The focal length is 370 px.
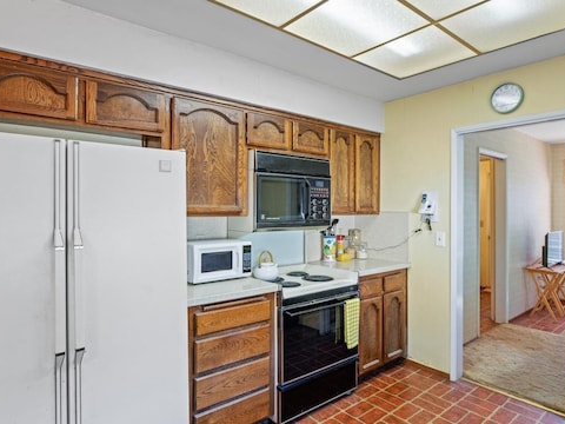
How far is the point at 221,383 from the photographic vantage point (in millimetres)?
2175

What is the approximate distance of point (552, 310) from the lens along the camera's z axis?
4.94 meters

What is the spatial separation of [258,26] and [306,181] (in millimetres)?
1152

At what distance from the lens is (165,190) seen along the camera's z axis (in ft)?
6.31

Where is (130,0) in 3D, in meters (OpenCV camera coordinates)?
(-0.76, -1.05, 1.87)

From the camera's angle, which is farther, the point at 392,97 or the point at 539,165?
the point at 539,165

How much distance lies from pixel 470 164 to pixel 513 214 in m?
1.38

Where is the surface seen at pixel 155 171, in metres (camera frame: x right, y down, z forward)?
(-0.64, -0.20, 1.89)

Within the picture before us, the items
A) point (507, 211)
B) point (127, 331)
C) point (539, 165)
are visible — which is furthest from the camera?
point (539, 165)

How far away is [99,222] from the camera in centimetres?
172

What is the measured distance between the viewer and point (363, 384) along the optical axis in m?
2.99

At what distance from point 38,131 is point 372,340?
279 centimetres

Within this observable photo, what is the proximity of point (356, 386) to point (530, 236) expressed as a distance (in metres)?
3.79

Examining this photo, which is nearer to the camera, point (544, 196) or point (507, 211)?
point (507, 211)

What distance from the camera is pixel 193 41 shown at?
7.61ft

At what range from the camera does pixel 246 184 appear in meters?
2.61

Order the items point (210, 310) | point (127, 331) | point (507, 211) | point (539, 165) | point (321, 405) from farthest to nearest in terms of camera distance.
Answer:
1. point (539, 165)
2. point (507, 211)
3. point (321, 405)
4. point (210, 310)
5. point (127, 331)

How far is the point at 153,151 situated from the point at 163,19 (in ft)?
2.49

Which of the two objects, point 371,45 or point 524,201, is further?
point 524,201

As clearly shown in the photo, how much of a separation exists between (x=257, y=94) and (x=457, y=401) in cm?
266

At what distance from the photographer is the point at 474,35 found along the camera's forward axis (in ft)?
7.33

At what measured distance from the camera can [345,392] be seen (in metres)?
2.79

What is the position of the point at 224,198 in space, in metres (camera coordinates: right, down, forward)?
(-0.39, -0.09, 2.51)
